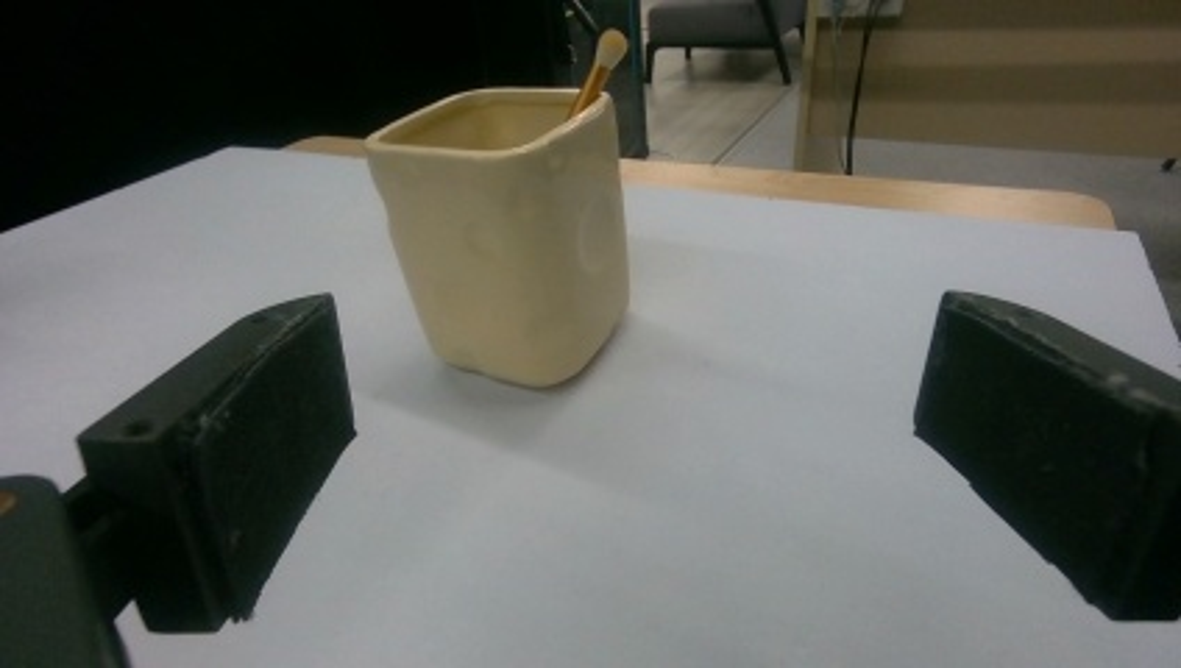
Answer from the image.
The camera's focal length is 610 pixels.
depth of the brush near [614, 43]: 242 millimeters
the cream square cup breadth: 99 millimeters
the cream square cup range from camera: 209 millimeters
